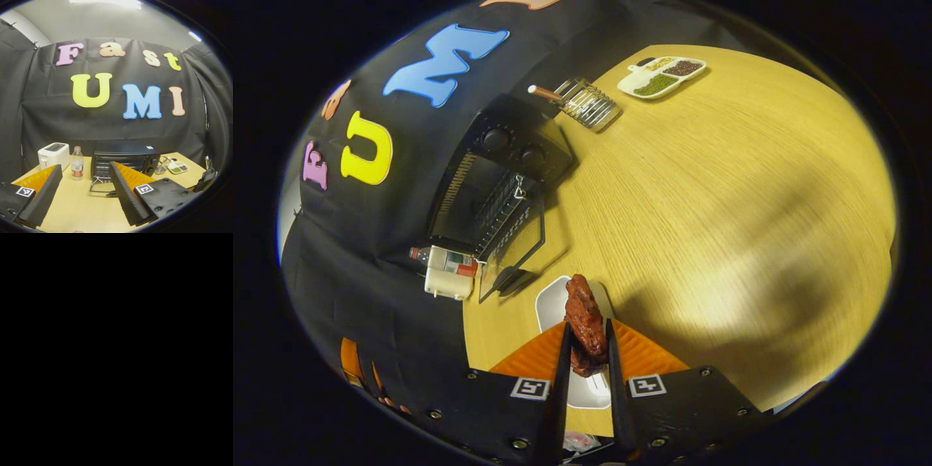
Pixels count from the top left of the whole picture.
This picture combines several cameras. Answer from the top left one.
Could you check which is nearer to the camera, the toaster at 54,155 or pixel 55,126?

The toaster at 54,155.

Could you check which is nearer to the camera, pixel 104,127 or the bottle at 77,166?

The bottle at 77,166.

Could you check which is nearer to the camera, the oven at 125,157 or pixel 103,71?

The oven at 125,157.

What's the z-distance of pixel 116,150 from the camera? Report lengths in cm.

50.9 cm.

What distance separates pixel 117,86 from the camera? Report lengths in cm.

84.7 cm.

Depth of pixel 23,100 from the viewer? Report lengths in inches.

26.6 in.

